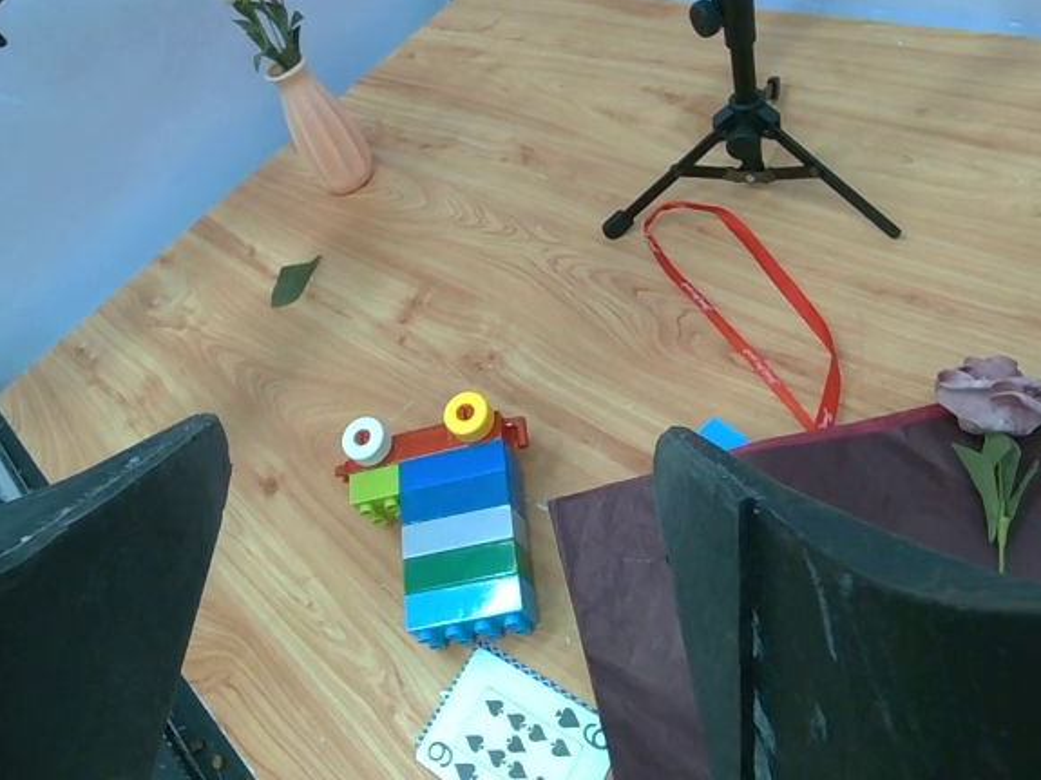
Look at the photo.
Please estimate the real-world length of the vase at pixel column 330, row 142, taking its longest visible dimension. -> Around 5.0 in.
What's the straight distance from the paper at pixel column 516, row 730 over to the dusty purple rose at pixel column 996, row 400? -> Around 11.0 in.
I need the width of the vase at pixel column 330, row 142. -> Around 2.1 in.
Can you see whether the paper at pixel column 516, row 730 or the vase at pixel column 330, row 142 is farther from the camera? -> The vase.
